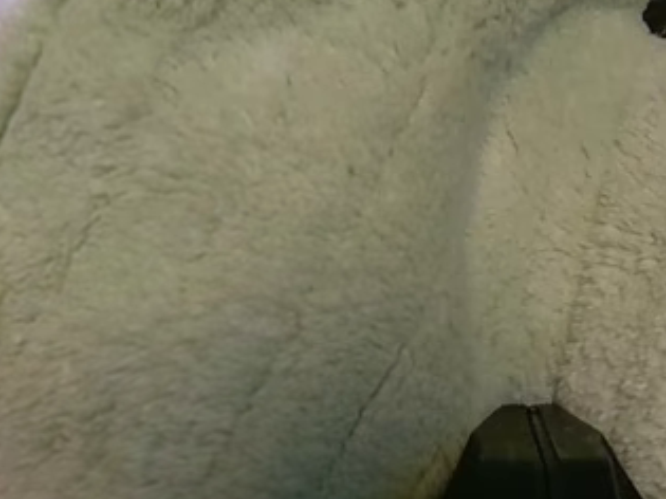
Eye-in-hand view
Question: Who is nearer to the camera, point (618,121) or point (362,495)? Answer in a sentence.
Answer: Between point (618,121) and point (362,495), the one that comes first in depth is point (362,495).

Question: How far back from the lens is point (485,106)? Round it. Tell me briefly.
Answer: In this image, the depth of point (485,106) is roughly 12cm.

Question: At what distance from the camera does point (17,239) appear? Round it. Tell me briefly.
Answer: Judging by eye, point (17,239) is 11cm from the camera.

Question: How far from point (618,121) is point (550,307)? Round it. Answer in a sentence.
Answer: In the real scene, point (550,307) and point (618,121) are separated by 3cm, point to point.

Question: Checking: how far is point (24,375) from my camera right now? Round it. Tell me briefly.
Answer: Looking through the camera, point (24,375) is about 11cm away.

